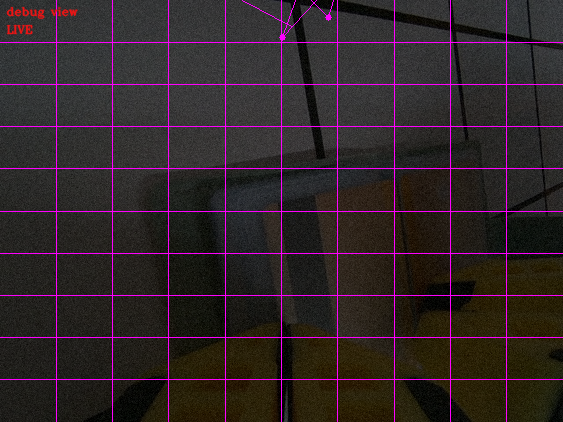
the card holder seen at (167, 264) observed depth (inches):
3.3
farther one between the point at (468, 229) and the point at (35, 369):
point at (468, 229)
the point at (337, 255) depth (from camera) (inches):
4.2
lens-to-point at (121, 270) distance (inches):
3.1
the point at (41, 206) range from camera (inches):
2.8
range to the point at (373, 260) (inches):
4.5
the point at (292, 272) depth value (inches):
3.8
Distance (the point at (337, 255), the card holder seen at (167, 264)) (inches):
2.0
